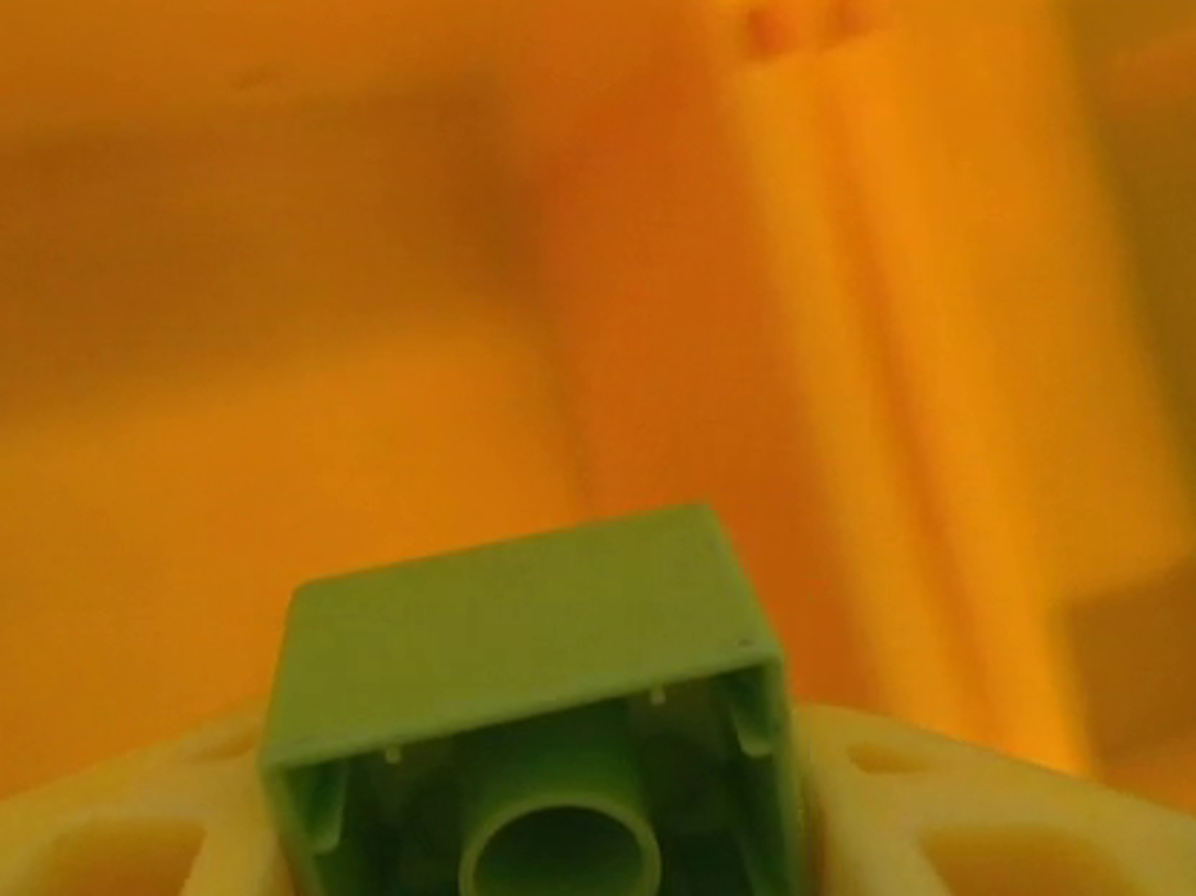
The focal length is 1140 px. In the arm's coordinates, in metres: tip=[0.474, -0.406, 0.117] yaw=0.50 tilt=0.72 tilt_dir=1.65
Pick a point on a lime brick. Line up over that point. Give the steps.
Lime brick: at (520, 649)
Where the gripper would land: (569, 757)
Error right in the image: about -0.011 m
Error up in the image: about 0.011 m
Image right, in the arm's axes = (cos(yaw), sin(yaw)) = (cos(0.50), sin(0.50)) = (0.878, 0.479)
Image up, in the arm's axes = (-sin(yaw), cos(yaw)) = (-0.479, 0.878)
Move = error right * image right + error up * image up = -0.011 * (0.878, 0.479) + 0.011 * (-0.479, 0.878) = (-0.015, 0.004) m
New position = tip + move = (0.474, -0.406) + (-0.015, 0.004) = (0.459, -0.402) m
Distance to move = sqrt((-0.015)^2 + 0.004^2) = 0.016 m
Lined up before the move (within 0.02 m)? 0.016 < 0.02, so yes
